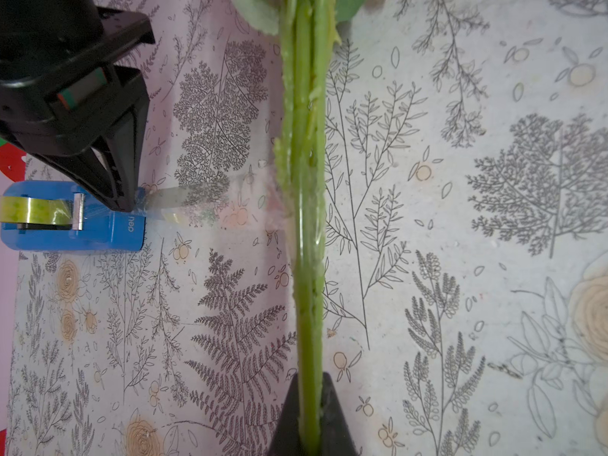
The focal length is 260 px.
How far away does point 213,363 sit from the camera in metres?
0.180

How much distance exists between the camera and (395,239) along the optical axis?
0.133 metres

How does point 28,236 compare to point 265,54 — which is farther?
point 28,236

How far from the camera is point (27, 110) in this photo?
0.306 ft

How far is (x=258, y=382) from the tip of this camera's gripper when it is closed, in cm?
8.7

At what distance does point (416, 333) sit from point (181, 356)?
0.169 m

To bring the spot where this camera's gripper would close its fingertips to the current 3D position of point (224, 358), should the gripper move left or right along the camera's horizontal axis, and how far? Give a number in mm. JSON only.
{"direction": "left", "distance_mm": 59}

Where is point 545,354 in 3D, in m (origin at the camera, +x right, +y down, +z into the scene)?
(0.105, 0.051, 0.104)

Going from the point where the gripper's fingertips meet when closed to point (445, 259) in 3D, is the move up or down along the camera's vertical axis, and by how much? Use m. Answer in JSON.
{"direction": "up", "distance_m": 0.039}

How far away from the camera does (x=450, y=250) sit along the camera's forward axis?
122 mm

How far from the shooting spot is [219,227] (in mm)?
185

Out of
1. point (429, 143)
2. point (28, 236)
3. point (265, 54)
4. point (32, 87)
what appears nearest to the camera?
point (32, 87)

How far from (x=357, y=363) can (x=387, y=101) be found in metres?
0.136

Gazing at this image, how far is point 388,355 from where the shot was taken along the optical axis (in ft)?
0.428

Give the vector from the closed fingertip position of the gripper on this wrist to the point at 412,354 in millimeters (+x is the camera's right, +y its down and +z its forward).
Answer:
(51, 7, 32)

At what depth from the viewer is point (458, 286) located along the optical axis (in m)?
0.119

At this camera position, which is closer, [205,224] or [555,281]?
[555,281]

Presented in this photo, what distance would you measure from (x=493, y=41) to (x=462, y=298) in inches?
4.56

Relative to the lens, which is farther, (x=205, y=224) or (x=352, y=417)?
(x=205, y=224)

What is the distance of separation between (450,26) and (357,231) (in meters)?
0.108

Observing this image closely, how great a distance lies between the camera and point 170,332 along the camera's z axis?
0.200 m

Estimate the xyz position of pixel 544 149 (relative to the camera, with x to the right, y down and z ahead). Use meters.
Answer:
(0.107, -0.032, 0.109)

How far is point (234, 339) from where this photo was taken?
0.569 ft

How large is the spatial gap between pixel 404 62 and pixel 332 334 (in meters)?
0.146

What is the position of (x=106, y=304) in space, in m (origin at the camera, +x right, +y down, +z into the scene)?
(-0.178, 0.065, 0.236)

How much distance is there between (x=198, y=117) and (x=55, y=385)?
0.968ft

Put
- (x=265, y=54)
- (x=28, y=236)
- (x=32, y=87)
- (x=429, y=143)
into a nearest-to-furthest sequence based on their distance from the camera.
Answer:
(x=32, y=87) → (x=429, y=143) → (x=265, y=54) → (x=28, y=236)
